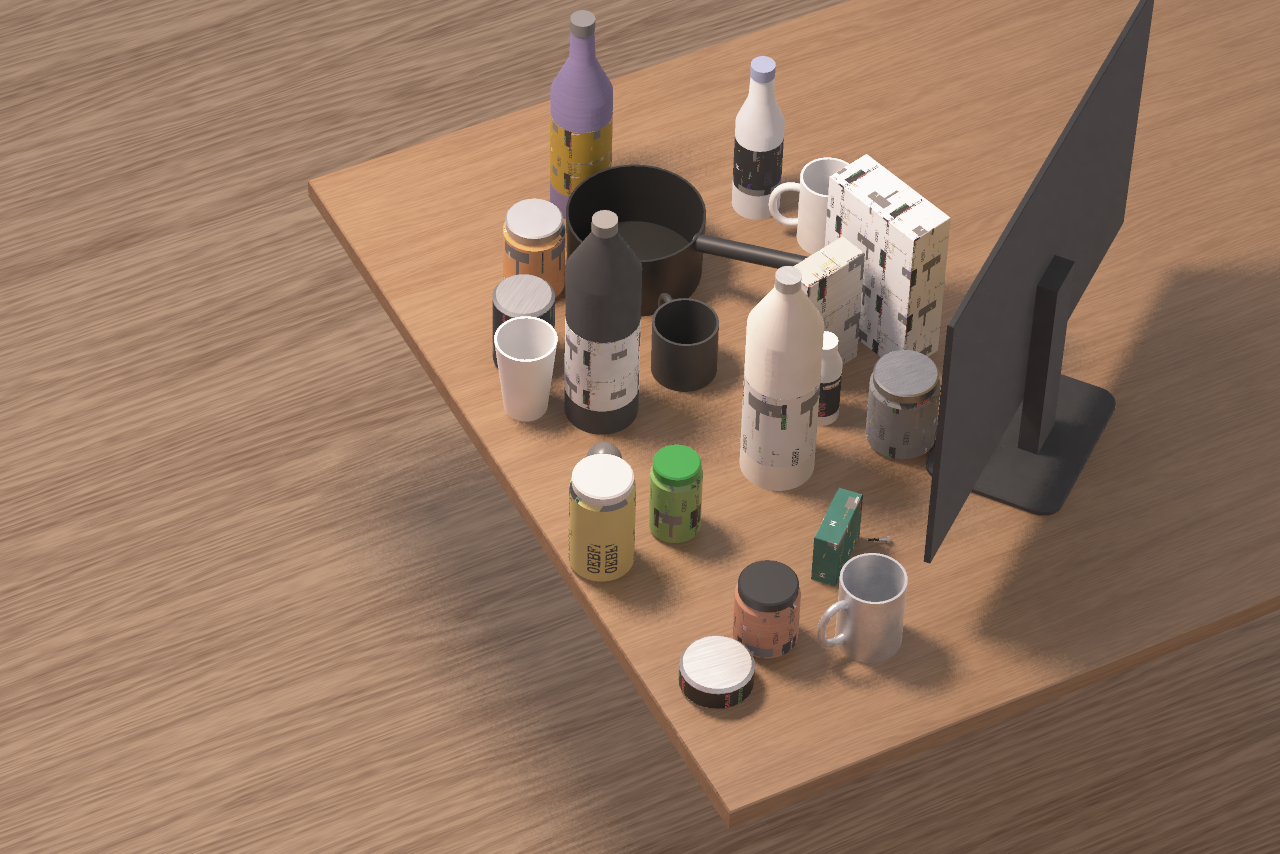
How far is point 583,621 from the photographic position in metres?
5.994

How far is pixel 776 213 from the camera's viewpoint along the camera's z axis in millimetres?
5447

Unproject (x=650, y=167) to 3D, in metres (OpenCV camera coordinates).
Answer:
(0.013, -0.317, 5.421)

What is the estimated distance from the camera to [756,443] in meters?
5.142

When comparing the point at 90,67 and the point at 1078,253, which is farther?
the point at 90,67

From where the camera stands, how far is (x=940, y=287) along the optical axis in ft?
17.272

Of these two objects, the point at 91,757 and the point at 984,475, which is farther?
the point at 91,757

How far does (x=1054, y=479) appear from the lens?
5.195 metres

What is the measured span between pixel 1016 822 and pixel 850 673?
0.848 m

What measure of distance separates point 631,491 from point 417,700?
0.978 m

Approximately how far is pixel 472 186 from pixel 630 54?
1.291m

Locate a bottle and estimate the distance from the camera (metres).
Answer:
(758, 144), 5.406 metres

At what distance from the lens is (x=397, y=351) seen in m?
6.335

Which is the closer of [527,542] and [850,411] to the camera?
[850,411]

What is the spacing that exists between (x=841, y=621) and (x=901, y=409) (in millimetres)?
302

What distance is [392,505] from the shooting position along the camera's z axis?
6132 mm

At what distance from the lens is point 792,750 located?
4.921 meters

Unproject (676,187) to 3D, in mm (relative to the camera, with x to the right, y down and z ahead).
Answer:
(45, -292, 5424)
